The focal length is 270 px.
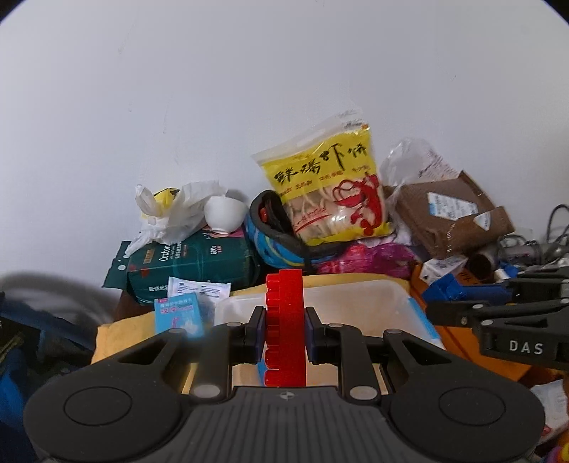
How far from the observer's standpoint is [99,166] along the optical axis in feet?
1.67

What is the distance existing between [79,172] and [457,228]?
2.839 feet

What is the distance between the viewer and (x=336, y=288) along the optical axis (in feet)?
1.22

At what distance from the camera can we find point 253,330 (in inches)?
4.33

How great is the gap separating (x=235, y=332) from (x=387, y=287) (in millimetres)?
330

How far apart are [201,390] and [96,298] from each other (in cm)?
89.1

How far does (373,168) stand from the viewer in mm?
539

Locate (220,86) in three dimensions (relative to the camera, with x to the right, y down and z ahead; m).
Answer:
(-0.137, -0.362, 0.486)

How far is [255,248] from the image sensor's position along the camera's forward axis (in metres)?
0.58

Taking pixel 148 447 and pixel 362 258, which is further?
pixel 362 258

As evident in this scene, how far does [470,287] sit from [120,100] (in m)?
0.69

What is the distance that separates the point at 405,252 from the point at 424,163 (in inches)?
9.99

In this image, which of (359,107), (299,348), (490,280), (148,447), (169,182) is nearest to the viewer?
(148,447)

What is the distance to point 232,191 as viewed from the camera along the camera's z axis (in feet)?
2.09

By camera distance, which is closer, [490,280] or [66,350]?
[490,280]

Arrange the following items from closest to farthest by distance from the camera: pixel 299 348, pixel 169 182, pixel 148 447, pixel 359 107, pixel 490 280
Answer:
pixel 148 447 < pixel 299 348 < pixel 490 280 < pixel 359 107 < pixel 169 182

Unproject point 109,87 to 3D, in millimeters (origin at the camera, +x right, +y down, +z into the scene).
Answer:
(-389, -371, 411)

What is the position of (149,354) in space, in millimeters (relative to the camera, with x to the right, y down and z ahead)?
(-47, 35, 80)

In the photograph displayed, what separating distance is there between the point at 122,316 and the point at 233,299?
33.1 cm

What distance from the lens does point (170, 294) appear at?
0.49 meters

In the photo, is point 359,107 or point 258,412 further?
point 359,107

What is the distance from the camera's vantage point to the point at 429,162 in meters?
0.60

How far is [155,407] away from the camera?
50mm
